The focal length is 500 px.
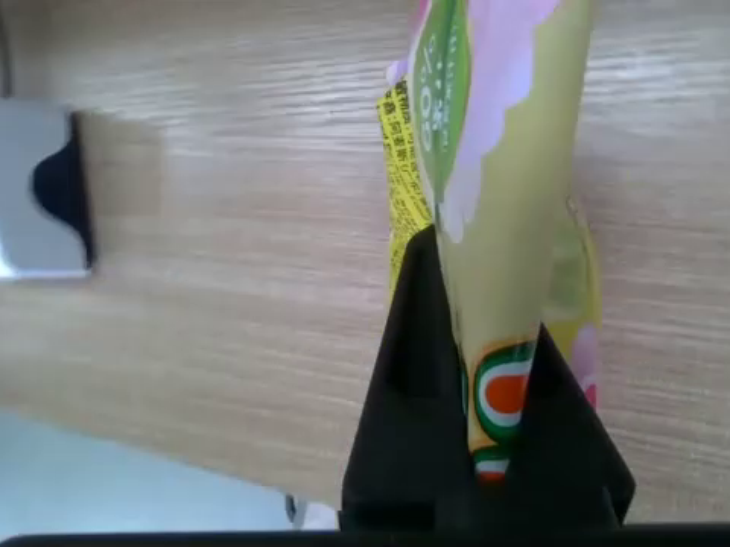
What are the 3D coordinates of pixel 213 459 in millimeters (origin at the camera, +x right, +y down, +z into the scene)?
(-95, 118, 324)

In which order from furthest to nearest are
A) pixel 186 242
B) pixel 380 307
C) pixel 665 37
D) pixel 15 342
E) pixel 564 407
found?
pixel 15 342 > pixel 186 242 > pixel 380 307 > pixel 665 37 > pixel 564 407

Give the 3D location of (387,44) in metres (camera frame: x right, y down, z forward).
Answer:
(0.011, -0.115, 0.248)

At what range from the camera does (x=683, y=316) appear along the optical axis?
201 millimetres

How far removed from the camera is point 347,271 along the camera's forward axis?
26.8cm

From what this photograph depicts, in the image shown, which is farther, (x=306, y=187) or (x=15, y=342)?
(x=15, y=342)

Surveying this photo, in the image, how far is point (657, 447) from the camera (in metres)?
0.208

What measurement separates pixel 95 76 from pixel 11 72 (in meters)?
0.083

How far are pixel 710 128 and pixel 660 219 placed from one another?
41mm

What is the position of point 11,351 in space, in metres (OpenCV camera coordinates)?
(-0.269, 0.060, 0.401)

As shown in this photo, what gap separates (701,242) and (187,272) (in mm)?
277

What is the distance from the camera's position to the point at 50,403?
15.27 inches

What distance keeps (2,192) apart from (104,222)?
0.057m

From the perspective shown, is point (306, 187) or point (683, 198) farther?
point (306, 187)

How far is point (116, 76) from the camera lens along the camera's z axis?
0.329 meters

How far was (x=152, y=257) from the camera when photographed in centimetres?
32.7

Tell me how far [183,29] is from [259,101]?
0.071 m

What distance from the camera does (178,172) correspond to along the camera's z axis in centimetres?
31.2

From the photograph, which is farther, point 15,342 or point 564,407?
point 15,342

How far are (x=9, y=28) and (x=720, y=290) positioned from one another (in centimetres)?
46.9

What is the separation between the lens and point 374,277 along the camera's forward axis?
0.261 m

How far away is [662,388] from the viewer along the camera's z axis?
0.206 metres

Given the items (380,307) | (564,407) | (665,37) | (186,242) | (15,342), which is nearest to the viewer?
(564,407)
